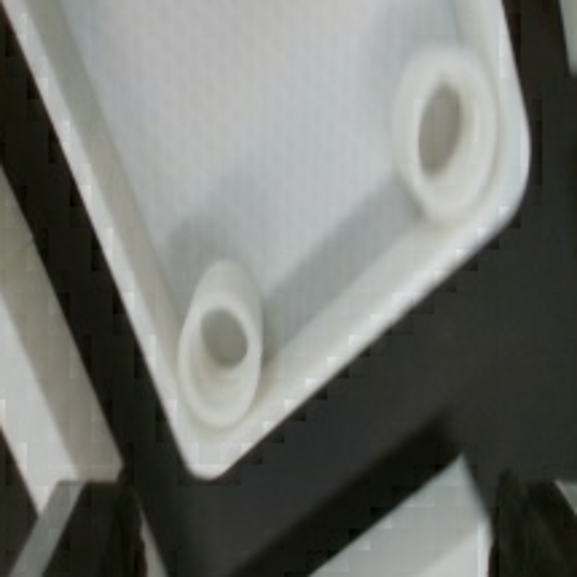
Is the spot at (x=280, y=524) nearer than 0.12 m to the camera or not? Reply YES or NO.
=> NO.
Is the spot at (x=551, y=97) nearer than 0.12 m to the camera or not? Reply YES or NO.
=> NO.
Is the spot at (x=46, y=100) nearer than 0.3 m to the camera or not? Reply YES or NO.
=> YES.
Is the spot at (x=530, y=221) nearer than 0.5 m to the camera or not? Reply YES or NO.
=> YES.
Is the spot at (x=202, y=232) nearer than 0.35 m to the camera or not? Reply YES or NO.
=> YES.
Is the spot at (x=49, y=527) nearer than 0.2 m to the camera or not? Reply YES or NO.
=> YES.
